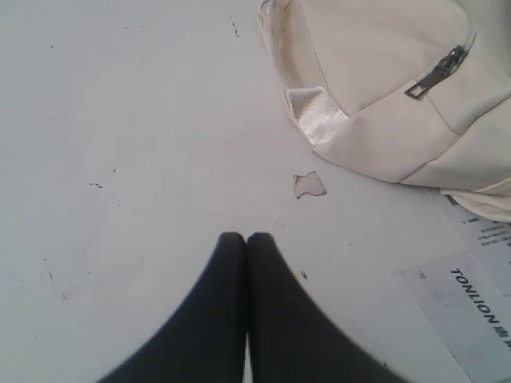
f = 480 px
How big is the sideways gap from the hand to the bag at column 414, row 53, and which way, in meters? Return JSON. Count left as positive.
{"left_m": -0.110}

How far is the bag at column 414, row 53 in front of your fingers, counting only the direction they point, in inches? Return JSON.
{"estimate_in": 8.1}

